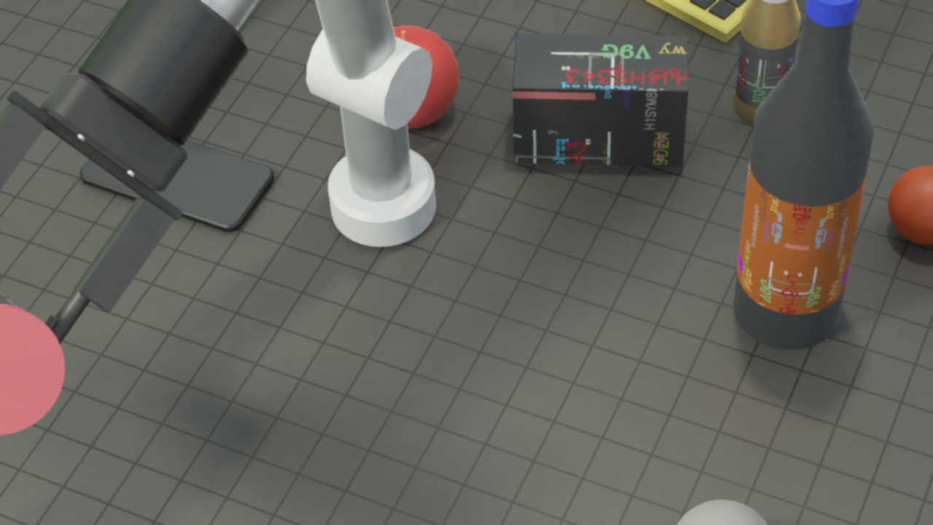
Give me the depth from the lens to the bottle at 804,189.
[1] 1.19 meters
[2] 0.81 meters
1
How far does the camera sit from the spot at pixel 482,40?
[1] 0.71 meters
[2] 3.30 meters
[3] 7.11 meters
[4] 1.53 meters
4
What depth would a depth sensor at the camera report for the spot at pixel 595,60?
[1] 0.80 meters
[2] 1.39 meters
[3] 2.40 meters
2
